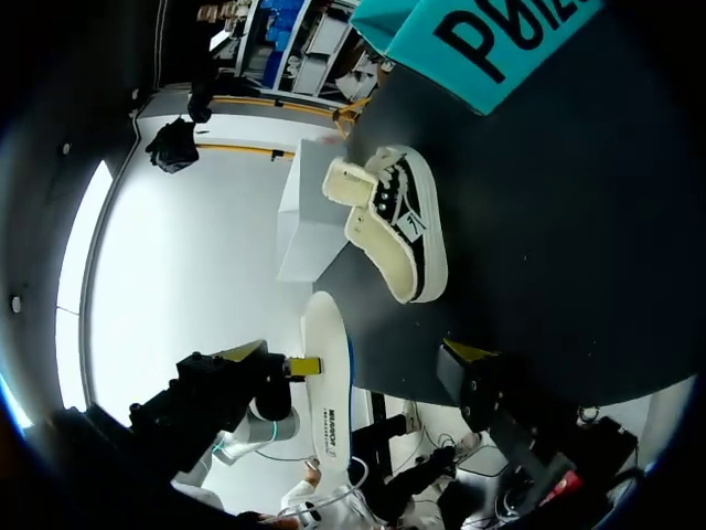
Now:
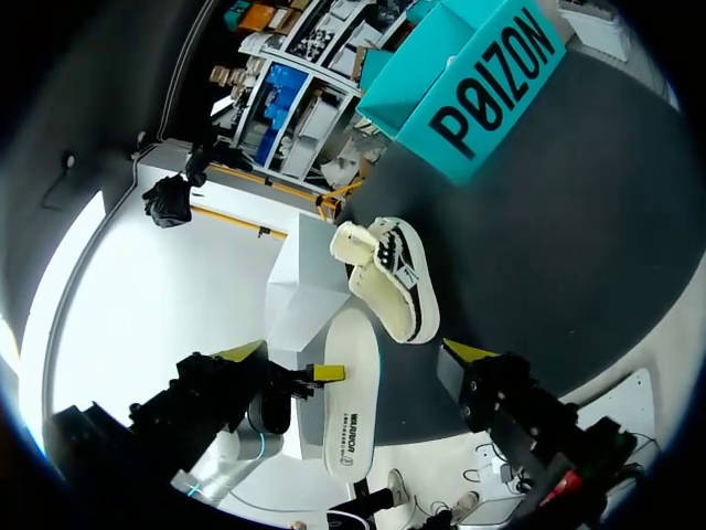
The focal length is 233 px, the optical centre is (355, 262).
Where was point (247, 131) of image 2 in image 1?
[251, 57]
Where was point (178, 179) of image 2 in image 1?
[179, 123]
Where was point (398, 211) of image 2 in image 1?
[408, 137]
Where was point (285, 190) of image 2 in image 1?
[298, 109]
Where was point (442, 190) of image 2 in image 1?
[461, 116]
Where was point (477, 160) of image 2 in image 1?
[507, 84]
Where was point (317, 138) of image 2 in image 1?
[327, 54]
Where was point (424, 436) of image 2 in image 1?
[419, 400]
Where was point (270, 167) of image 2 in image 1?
[280, 87]
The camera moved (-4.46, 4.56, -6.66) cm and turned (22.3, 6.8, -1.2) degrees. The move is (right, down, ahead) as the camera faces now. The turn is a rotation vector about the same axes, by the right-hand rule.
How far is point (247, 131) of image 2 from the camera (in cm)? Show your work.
In image 1: (251, 57)
Lens distortion: too large to triangulate
Estimated depth: about 218.3 cm
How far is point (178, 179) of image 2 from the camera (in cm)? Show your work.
In image 1: (179, 123)
Lens distortion: too large to triangulate
Estimated depth: about 117.9 cm
